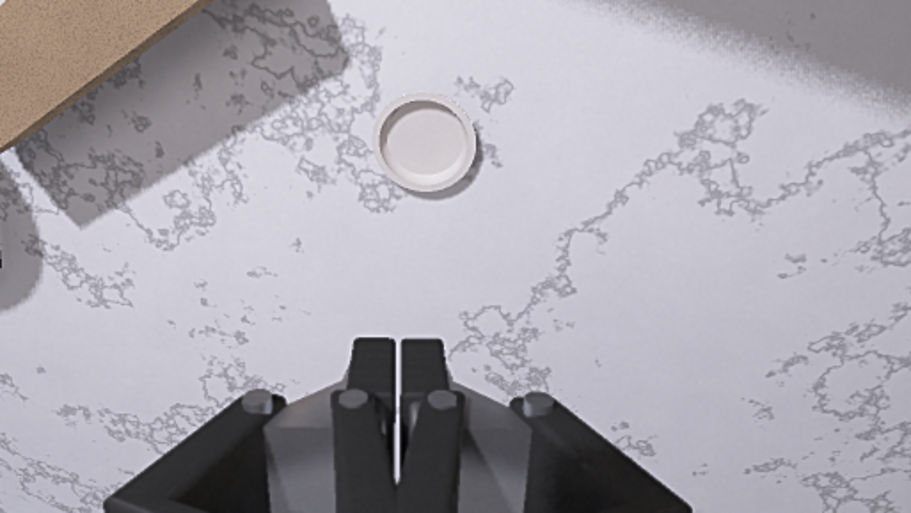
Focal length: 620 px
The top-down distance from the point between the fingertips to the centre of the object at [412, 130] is 7.6cm.
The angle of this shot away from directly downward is 33 degrees.
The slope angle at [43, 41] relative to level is 0 degrees.
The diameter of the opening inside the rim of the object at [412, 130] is 5.9cm.
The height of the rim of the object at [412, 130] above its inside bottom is 0.8cm.
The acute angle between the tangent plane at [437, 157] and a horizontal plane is 0 degrees.
